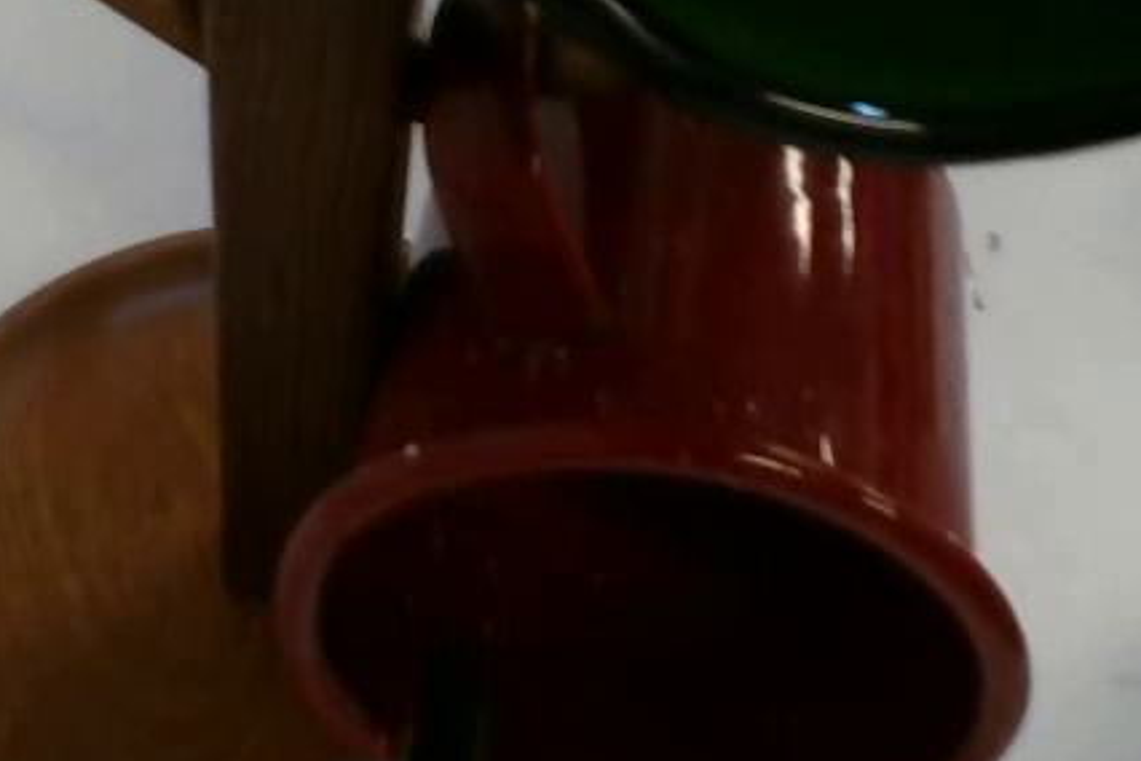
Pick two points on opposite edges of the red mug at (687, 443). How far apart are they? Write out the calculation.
True size ≈ 7.8 cm
Edge pixels: (389, 359), (967, 523)
Size in the image = sqrt((967 - 389)^2 + (523 - 359)^2) = 601 px
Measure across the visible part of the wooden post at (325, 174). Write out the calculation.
True size ≈ 2.3 cm
Edge pixels: (215, 177), (400, 172)
Size in the image = sqrt((400 - 215)^2 + (177 - 172)^2) = 185 px
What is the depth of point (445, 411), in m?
0.199
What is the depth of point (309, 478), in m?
0.254
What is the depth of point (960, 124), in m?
0.135
